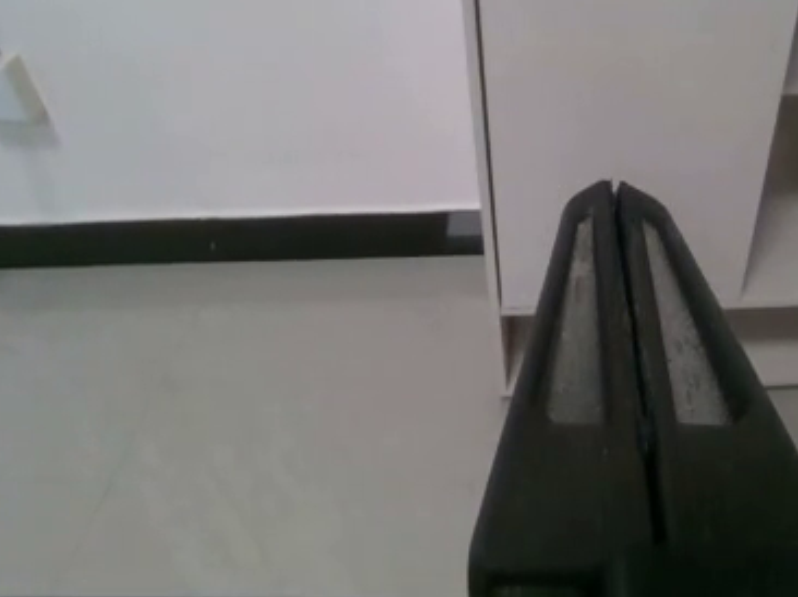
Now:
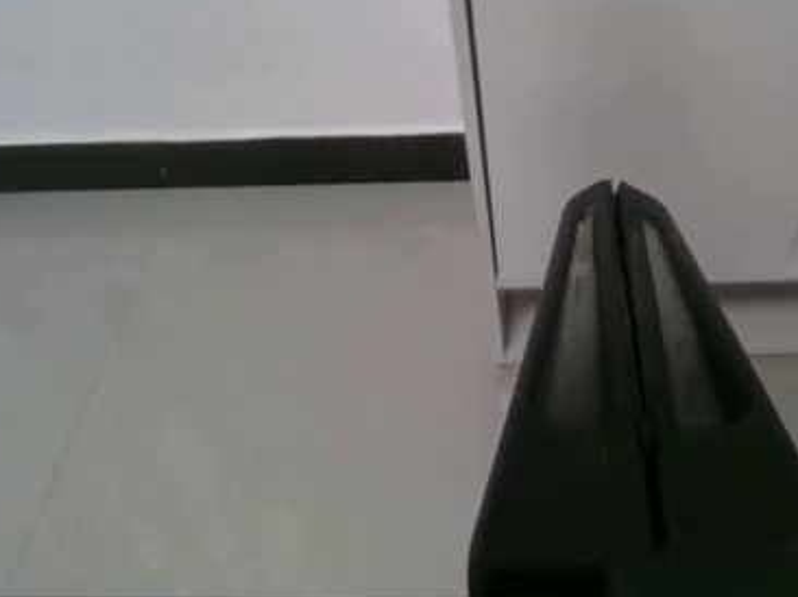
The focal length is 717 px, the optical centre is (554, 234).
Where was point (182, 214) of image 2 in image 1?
[227, 283]
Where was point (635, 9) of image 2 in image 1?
[603, 71]
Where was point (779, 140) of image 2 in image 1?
[722, 177]
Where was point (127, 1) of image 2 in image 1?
[204, 99]
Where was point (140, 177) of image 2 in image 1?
[193, 251]
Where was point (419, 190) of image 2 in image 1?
[433, 261]
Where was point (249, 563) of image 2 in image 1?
[279, 567]
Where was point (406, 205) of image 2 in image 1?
[422, 274]
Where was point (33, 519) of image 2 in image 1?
[86, 533]
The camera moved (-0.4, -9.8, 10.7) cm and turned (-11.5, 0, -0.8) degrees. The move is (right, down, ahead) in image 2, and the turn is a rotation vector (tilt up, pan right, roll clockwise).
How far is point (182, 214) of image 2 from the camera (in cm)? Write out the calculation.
Same point in image 1: (227, 283)
Lens distortion: small
With the camera's turn undone = (227, 283) rotated by (11.5, 0, 0.8) degrees = (225, 134)
Disparity in y = 134 - 214 = -80 px
Pixels from centre = 134 - 234 = -100 px
Depth = (focal length * move down - pixels from centre * move ahead) / disparity = (717 * (-9.8) - (-100) * 10.7) / (-80) = (-7026.6 - (-1070)) / (-80) = -5956.6 / (-80) = 74.5 cm
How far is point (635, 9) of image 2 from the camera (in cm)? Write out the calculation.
Same point in image 1: (603, 71)
Lens distortion: small
With the camera's turn undone = (603, 71) rotated by (11.5, 0, 0.8) degrees = (610, -89)
Disparity in y = -89 - 9 = -98 px
Pixels from centre = -89 - 234 = -323 px
Depth = (focal length * move down - pixels from centre * move ahead) / disparity = (717 * (-9.8) - (-323) * 10.7) / (-98) = (-7026.6 - (-3456.1)) / (-98) = -3570.5 / (-98) = 36.4 cm
